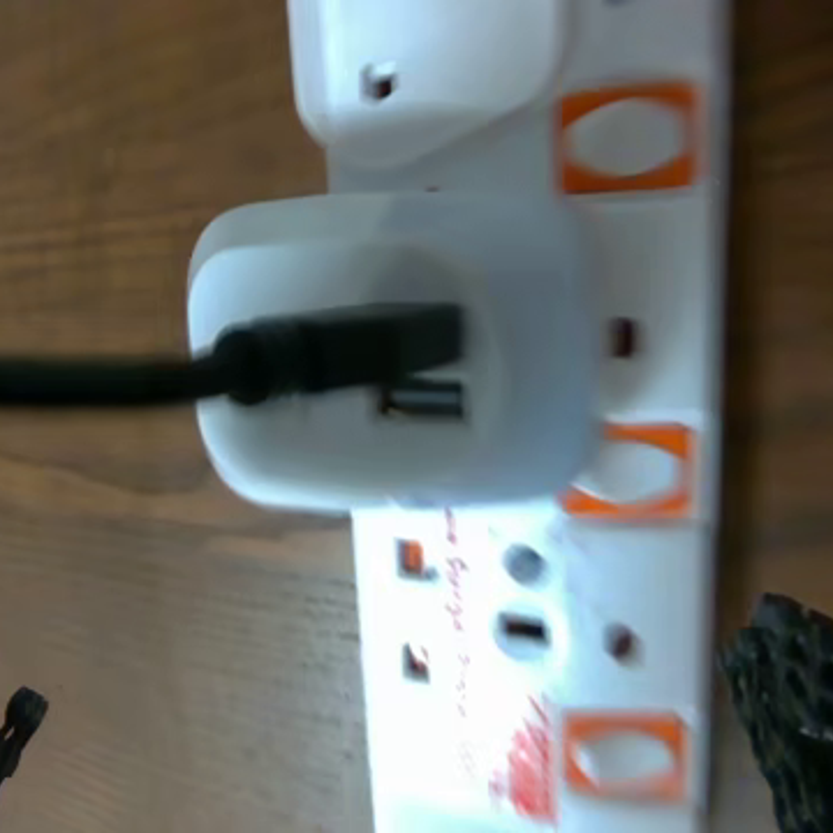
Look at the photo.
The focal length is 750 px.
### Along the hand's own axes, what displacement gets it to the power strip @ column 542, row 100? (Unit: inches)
The gripper should go 1.3in to the right, 2.6in up and 2.1in forward.

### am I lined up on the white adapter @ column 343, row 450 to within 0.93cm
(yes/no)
no

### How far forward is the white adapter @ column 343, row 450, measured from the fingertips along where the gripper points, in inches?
The white adapter @ column 343, row 450: 1.1in.

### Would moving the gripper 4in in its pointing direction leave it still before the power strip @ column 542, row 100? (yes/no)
no

